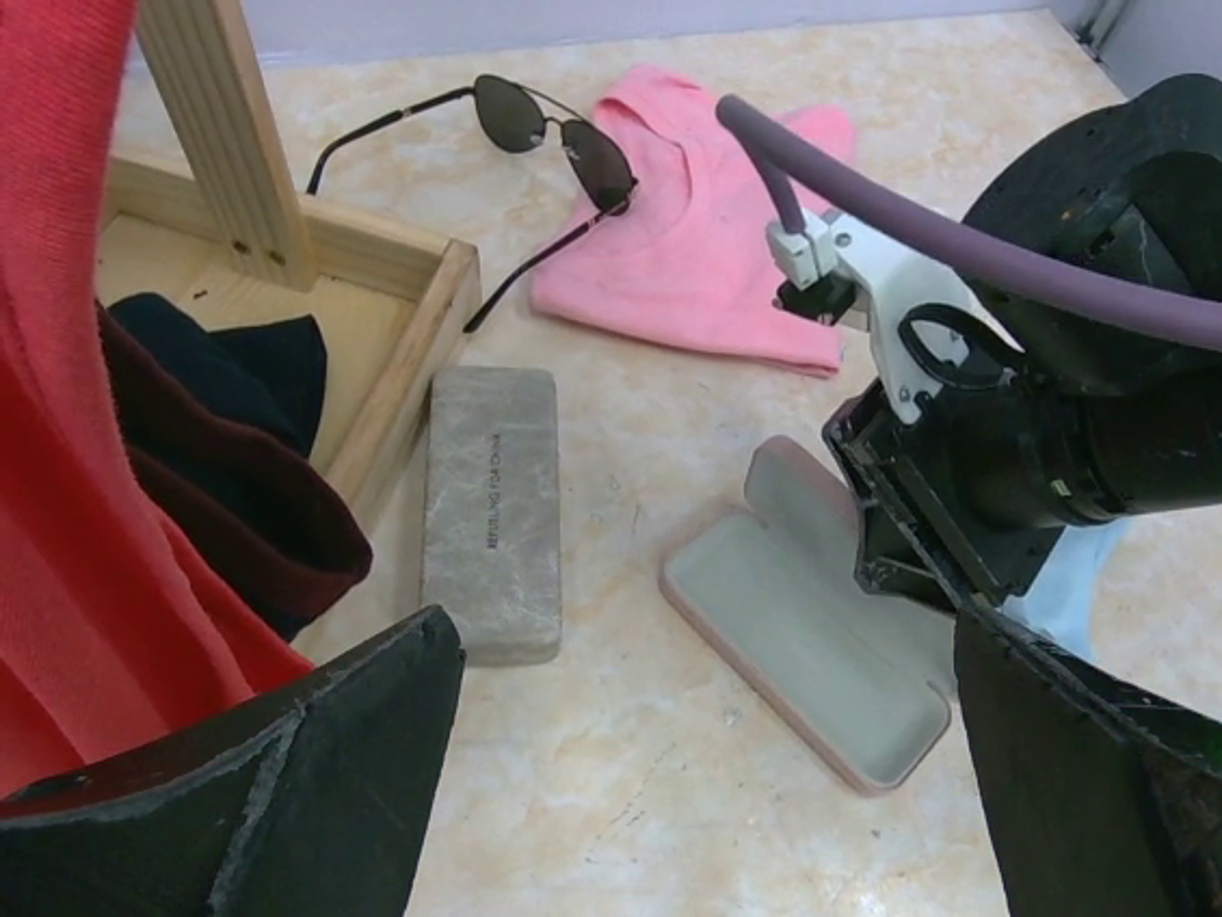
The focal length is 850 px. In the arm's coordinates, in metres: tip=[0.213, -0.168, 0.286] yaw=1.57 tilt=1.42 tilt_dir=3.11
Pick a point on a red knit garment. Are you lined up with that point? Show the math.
Red knit garment: pixel (180, 654)
Spot straight below the gripper: (608, 873)
Error right in the picture ≈ -0.101 m
Error up in the picture ≈ 0.003 m
Picture right, in the arm's axes = (cos(yaw), sin(yaw)) = (cos(1.57), sin(1.57)) = (0.001, 1.000)
Picture up, in the arm's axes = (-sin(yaw), cos(yaw)) = (-1.000, 0.001)
Move = error right × picture right + error up × picture up = -0.101 × (0.001, 1.000) + 0.003 × (-1.000, 0.001) = (-0.003, -0.101) m
New position = tip + move = (0.213, -0.168) + (-0.003, -0.101) = (0.210, -0.269) m
Length of the move = √((-0.003)² + (-0.101)²) = 0.101 m
Lined up (within 0.02 m)? 0.101 ≥ 0.02, so no
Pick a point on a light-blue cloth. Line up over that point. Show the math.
Light-blue cloth: pixel (1054, 610)
Spot straight below the gripper: (608, 873)
Error right in the picture ≈ 0.244 m
Error up in the picture ≈ 0.145 m
Picture right, in the arm's axes = (cos(yaw), sin(yaw)) = (cos(1.57), sin(1.57)) = (0.001, 1.000)
Picture up, in the arm's axes = (-sin(yaw), cos(yaw)) = (-1.000, 0.001)
Move = error right × picture right + error up × picture up = 0.244 × (0.001, 1.000) + 0.145 × (-1.000, 0.001) = (-0.145, 0.244) m
New position = tip + move = (0.213, -0.168) + (-0.145, 0.244) = (0.068, 0.076) m
Length of the move = √((-0.145)² + 0.244²) = 0.284 m
Lined up to begin with (within 0.02 m)? 0.284 ≥ 0.02, so no
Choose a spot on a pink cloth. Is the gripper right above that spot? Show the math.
Pink cloth: pixel (675, 271)
Spot straight below the gripper: (608, 873)
Error right in the picture ≈ 0.019 m
Error up in the picture ≈ 0.354 m
Picture right, in the arm's axes = (cos(yaw), sin(yaw)) = (cos(1.57), sin(1.57)) = (0.001, 1.000)
Picture up, in the arm's axes = (-sin(yaw), cos(yaw)) = (-1.000, 0.001)
Move = error right × picture right + error up × picture up = 0.019 × (0.001, 1.000) + 0.354 × (-1.000, 0.001) = (-0.354, 0.019) m
New position = tip + move = (0.213, -0.168) + (-0.354, 0.019) = (-0.141, -0.149) m
Length of the move = √((-0.354)² + 0.019²) = 0.355 m
Lined up (within 0.02 m)? 0.355 ≥ 0.02, so no
